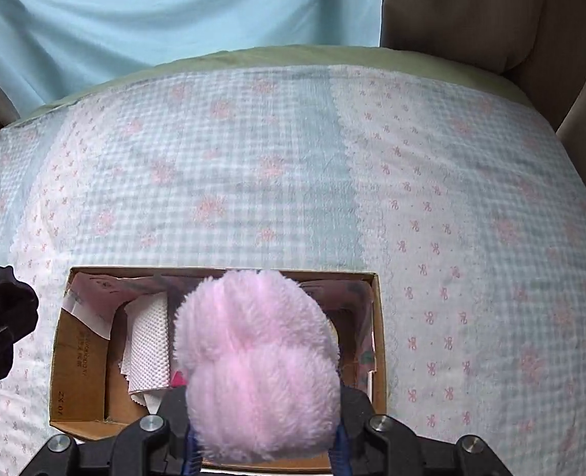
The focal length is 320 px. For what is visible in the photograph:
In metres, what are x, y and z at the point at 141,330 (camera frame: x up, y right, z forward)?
(-0.094, -0.159, 0.294)

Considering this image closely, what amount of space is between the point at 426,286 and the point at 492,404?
17.5 centimetres

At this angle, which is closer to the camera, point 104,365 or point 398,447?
point 398,447

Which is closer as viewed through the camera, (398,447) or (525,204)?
(398,447)

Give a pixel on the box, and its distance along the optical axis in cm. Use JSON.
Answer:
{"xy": [78, 348], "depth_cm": 26.8}

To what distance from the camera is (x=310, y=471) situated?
194 mm

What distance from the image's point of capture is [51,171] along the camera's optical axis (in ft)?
1.60

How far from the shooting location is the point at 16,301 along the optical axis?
11.2 cm

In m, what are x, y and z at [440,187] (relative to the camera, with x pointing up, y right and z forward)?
(0.081, 0.218, 0.427)

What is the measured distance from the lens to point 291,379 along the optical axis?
0.07m

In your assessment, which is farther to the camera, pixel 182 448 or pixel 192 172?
pixel 192 172

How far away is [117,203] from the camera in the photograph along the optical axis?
17.17 inches

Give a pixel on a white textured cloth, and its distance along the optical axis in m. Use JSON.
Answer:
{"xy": [147, 344], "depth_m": 0.282}

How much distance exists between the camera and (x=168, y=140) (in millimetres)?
491

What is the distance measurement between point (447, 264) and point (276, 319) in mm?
359

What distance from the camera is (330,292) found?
0.981 feet

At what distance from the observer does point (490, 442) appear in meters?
0.27

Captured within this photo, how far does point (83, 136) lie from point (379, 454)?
0.70m

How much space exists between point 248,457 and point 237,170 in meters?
0.42
